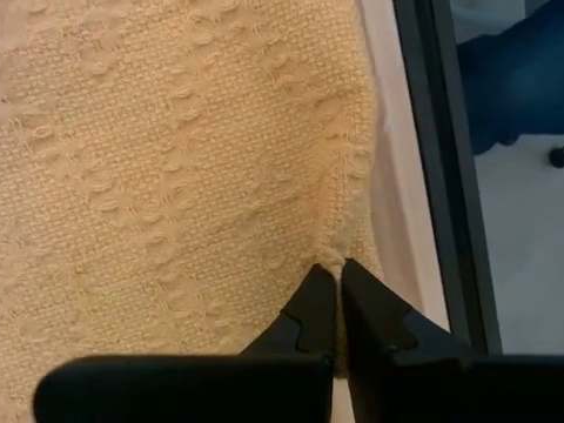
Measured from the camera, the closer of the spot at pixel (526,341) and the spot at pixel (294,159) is the spot at pixel (294,159).
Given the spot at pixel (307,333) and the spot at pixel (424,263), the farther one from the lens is the spot at pixel (424,263).
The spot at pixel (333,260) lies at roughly 4.3 inches from the camera.
